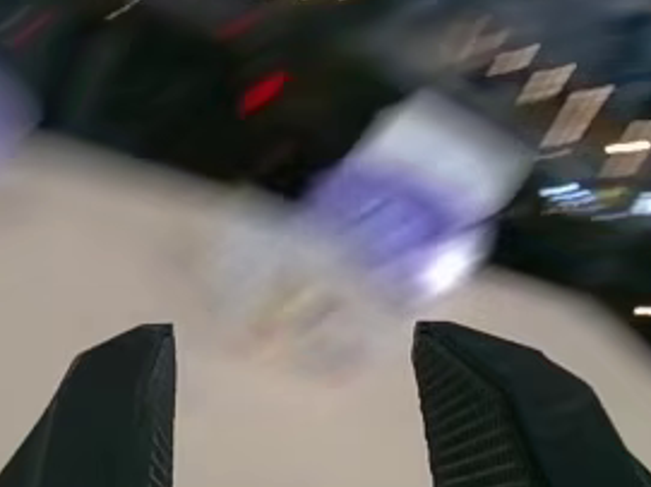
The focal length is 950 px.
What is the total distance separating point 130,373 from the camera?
80 mm

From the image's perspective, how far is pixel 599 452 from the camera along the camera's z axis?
0.074 metres

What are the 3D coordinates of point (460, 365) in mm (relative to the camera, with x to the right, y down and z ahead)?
(12, 12, 91)

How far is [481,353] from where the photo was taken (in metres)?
0.090

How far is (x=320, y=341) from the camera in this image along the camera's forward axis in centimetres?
56.8

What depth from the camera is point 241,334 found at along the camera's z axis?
527mm

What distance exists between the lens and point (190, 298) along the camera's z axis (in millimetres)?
536

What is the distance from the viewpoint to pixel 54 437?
0.236 feet

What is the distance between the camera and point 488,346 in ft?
0.305

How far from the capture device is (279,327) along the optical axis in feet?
1.837
